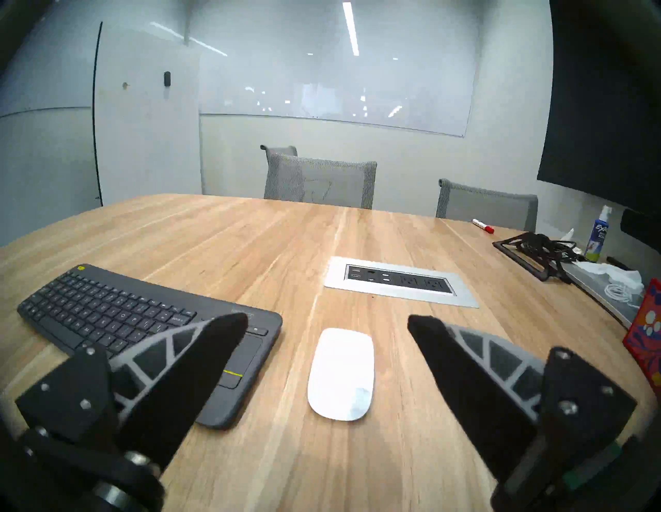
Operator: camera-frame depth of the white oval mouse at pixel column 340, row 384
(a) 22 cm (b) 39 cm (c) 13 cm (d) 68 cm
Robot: a
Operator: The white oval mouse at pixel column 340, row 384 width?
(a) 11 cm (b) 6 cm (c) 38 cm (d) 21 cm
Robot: b
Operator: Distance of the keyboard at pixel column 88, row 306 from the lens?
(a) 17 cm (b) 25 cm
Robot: b
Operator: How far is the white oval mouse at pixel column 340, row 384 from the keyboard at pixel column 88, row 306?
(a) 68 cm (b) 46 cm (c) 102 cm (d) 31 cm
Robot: d
